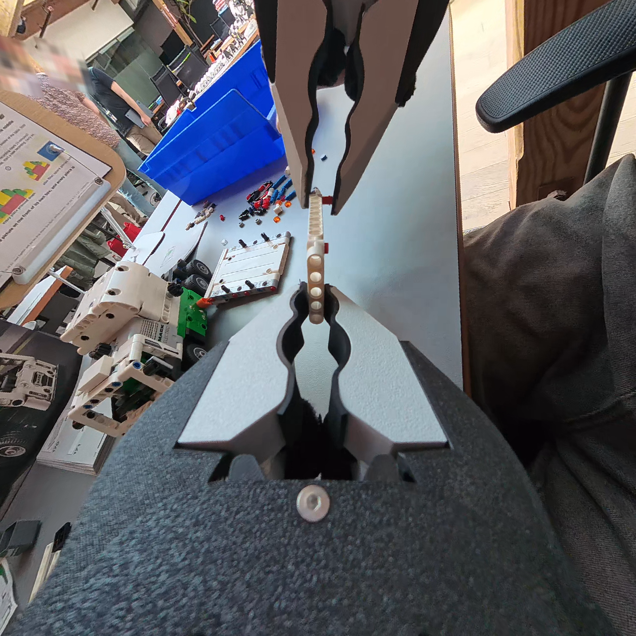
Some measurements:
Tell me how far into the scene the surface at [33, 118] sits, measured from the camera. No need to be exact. ~18 in
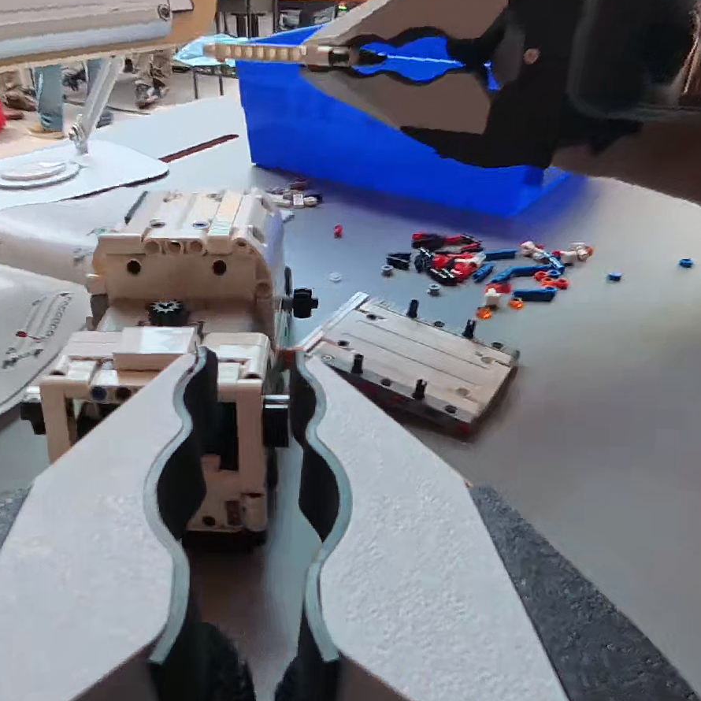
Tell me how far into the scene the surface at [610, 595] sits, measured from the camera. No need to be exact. ~9 in
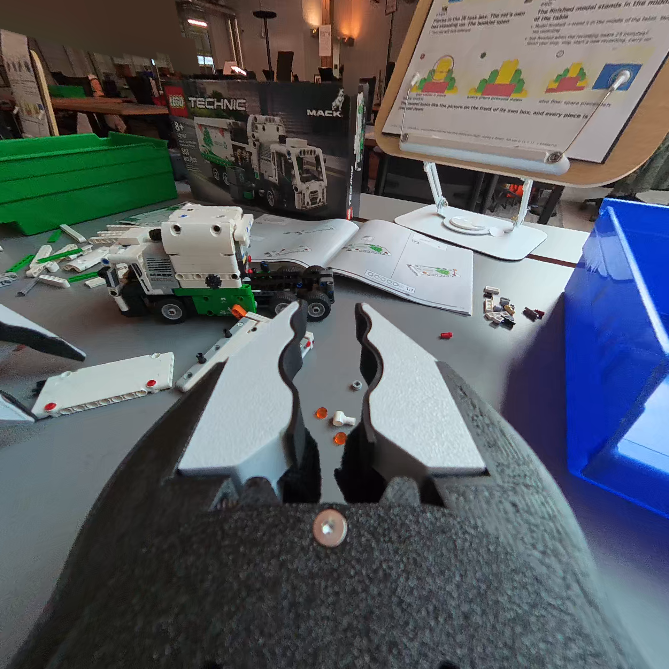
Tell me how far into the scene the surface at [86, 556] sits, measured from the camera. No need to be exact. ~2 in
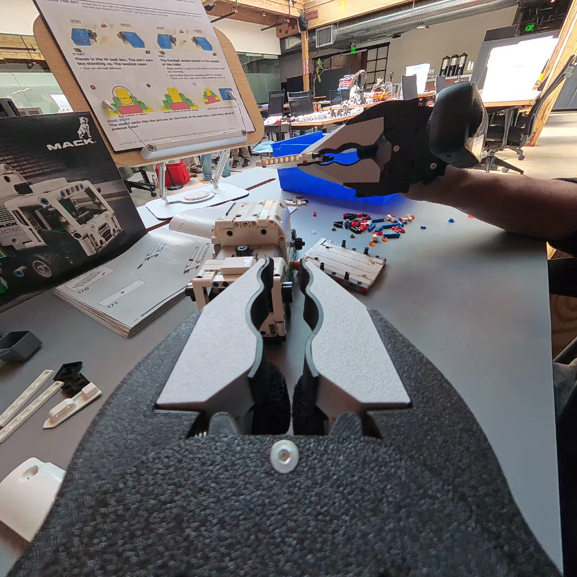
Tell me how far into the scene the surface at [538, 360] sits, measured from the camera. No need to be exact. ~8 in
